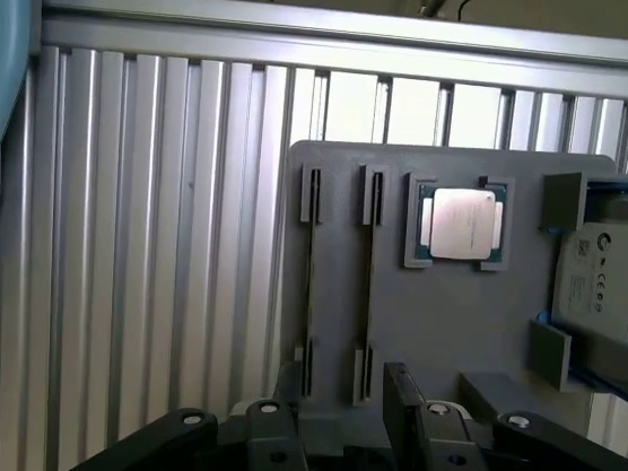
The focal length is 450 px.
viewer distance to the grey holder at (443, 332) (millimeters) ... 286
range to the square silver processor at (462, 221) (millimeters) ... 269
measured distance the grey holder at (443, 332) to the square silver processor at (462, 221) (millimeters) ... 73
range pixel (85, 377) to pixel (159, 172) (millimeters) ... 145
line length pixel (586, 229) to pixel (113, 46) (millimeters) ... 303
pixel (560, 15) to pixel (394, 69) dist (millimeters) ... 1109
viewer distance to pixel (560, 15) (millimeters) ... 1125
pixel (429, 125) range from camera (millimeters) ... 285
